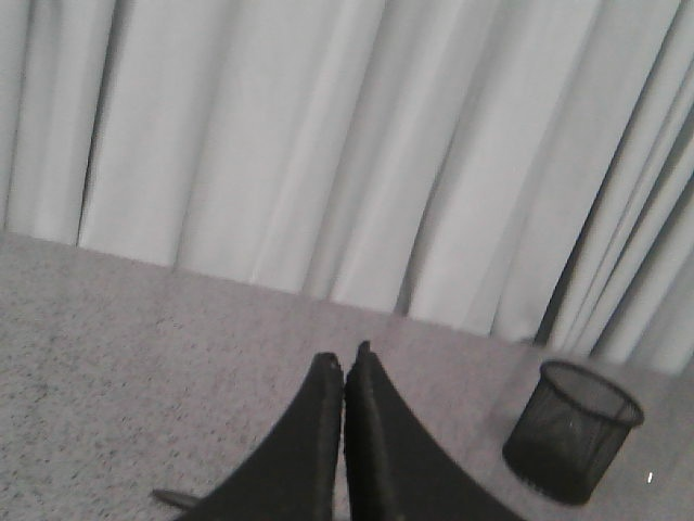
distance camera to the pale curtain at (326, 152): 0.598 m.
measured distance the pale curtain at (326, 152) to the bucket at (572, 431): 0.364 m.
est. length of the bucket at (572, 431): 0.120 m.
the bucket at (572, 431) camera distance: 0.452 m.
